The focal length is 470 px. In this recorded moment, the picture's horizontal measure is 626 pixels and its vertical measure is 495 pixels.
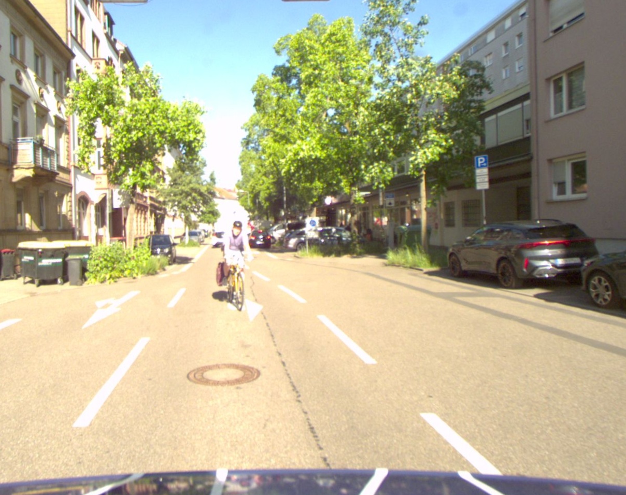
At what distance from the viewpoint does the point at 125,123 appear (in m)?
14.9

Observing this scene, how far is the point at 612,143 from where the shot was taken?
15238mm

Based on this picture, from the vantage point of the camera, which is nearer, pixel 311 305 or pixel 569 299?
pixel 311 305

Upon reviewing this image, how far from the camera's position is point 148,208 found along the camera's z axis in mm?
45567

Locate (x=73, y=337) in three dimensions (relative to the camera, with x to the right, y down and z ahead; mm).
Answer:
(-3950, 1486, 7150)

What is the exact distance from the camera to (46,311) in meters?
9.69

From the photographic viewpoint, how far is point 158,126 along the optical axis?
15247mm

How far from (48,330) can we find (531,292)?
35.3 ft

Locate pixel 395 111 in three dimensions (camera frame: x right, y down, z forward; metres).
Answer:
(2.86, -5.12, 18.57)

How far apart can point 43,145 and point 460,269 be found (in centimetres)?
1537

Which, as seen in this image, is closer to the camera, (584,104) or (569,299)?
(569,299)

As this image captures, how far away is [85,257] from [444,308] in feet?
36.3

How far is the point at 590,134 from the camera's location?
1597cm

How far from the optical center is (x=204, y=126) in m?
16.4

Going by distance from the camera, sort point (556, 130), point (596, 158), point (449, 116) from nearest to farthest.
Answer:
1. point (596, 158)
2. point (556, 130)
3. point (449, 116)

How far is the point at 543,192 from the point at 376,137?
19.5 feet

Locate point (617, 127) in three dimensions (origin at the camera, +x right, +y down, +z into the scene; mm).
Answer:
(8189, -3368, 14988)

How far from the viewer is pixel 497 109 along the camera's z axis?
963 inches

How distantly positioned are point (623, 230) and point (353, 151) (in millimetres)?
11849

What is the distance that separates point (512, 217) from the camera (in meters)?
28.3

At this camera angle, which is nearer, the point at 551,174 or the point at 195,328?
the point at 195,328

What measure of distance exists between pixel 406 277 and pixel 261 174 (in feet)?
160

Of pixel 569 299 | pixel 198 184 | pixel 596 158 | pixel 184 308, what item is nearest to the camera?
pixel 184 308
